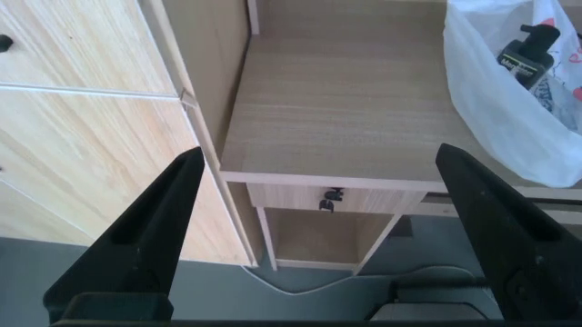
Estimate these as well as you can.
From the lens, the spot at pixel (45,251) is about 112.7 cm away.
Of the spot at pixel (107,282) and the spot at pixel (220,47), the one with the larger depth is the spot at pixel (220,47).
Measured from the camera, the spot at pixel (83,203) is 67.4 cm away.
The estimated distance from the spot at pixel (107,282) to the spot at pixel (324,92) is 49.1 cm.
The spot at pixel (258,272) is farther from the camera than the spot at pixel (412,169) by 62.9 cm.
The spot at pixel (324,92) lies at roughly 52.3 cm from the camera.
